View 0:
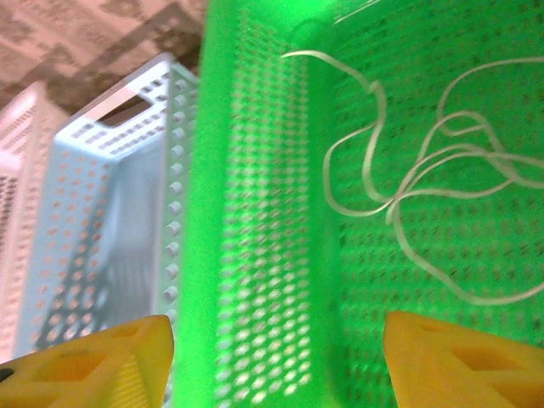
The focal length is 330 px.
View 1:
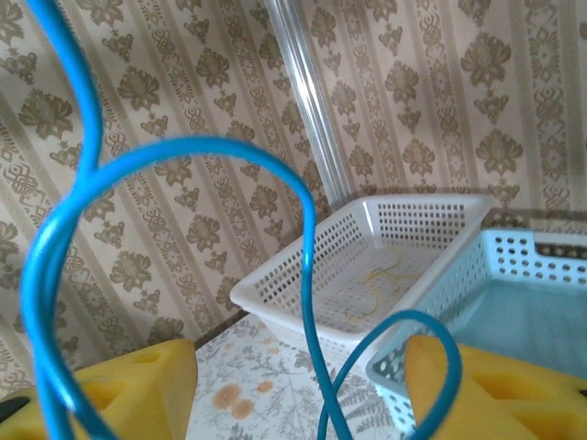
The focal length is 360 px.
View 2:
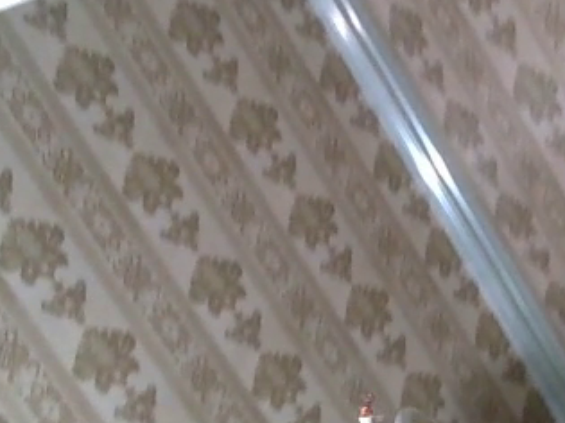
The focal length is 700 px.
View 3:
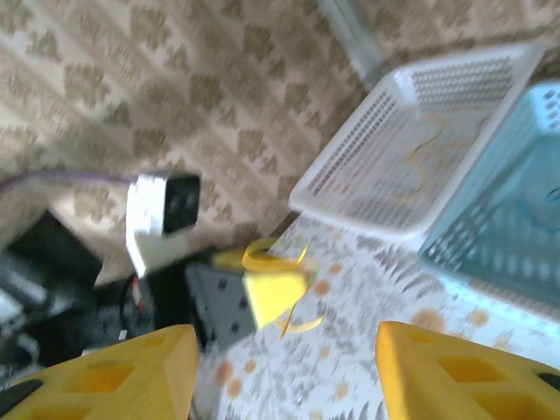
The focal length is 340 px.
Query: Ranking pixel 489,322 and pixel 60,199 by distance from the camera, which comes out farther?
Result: Pixel 60,199.
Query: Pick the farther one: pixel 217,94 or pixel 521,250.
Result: Pixel 217,94.
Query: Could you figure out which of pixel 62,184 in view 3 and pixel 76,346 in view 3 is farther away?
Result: Pixel 62,184 in view 3.
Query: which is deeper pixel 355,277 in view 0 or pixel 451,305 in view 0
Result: Pixel 355,277 in view 0.
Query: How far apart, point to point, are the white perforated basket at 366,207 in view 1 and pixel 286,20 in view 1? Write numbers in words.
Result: Three hundred ninety-nine millimetres.
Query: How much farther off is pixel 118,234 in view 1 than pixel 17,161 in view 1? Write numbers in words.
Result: Eighty-four millimetres.
